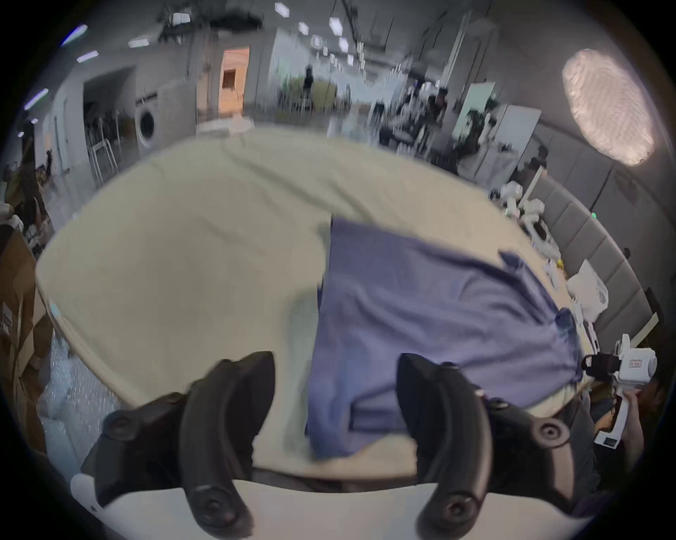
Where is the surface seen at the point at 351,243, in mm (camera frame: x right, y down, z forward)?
(19, -41, 292)

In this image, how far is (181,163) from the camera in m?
0.404

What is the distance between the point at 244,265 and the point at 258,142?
592 mm

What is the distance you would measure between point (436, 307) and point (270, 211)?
29.2cm

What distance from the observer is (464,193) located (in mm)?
723

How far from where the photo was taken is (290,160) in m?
0.482

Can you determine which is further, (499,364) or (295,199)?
(295,199)

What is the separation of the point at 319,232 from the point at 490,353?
312mm

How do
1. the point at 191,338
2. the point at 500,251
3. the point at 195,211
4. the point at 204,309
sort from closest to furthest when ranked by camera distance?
the point at 191,338, the point at 204,309, the point at 195,211, the point at 500,251

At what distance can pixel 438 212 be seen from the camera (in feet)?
1.531

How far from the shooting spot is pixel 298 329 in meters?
0.193

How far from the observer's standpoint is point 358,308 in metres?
0.222

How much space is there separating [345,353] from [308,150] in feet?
2.038

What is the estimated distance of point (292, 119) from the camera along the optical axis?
390.3cm

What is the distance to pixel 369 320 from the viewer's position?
21.6cm

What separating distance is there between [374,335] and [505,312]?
265 millimetres

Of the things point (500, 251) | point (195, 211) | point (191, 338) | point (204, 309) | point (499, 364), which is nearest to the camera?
point (191, 338)

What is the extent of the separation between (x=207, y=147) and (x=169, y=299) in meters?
0.626

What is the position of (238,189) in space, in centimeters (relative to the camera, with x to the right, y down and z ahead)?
(-19.6, -15.9, 33.9)

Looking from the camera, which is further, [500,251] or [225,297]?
[500,251]

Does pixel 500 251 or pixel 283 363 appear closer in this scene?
pixel 283 363

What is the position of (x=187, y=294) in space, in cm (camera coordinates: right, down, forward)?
(-17.1, 2.7, 18.3)

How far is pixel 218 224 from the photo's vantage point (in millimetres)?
264
